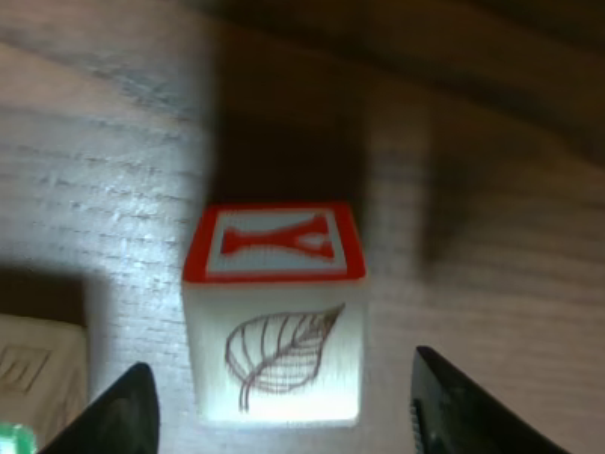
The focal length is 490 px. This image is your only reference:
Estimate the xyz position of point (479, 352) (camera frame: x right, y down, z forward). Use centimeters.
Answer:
(4.3, 3.1, 12.3)

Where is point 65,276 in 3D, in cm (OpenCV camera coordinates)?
(-5.4, 1.1, 10.9)

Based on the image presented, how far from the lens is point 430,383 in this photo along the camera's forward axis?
0.086m

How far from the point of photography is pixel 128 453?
0.259 ft

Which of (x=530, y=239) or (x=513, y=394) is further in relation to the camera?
(x=513, y=394)

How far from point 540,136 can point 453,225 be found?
0.079ft

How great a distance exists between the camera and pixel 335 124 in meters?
0.096

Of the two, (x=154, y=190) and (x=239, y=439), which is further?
(x=239, y=439)

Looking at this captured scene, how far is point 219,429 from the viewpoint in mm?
132

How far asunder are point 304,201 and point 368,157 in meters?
0.016

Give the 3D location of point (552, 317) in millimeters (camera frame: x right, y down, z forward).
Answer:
(59, 21, 119)

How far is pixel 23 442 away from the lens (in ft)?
0.298

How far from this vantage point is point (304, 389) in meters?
0.087

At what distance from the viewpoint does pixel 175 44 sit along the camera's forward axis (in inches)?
3.46

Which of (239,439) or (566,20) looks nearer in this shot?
(566,20)

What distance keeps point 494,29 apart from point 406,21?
16mm

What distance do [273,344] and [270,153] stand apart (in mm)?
38

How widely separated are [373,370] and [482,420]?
0.057 m

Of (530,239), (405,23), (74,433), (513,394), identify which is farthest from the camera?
(513,394)

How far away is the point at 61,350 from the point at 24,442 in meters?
0.021

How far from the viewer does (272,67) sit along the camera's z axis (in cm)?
9.1

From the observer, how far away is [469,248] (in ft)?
0.360

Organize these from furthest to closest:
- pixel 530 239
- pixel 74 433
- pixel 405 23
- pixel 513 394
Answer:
pixel 513 394
pixel 530 239
pixel 405 23
pixel 74 433
